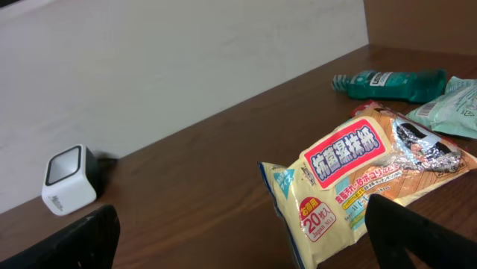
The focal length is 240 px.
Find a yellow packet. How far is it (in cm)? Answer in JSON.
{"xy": [381, 156], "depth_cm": 25.5}
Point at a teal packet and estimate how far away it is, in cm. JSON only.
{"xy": [446, 115], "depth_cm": 30.9}
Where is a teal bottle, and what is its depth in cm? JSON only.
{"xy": [414, 87], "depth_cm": 38.0}
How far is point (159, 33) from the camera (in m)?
0.520
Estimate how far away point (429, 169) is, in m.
0.237
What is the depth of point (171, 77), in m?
0.562
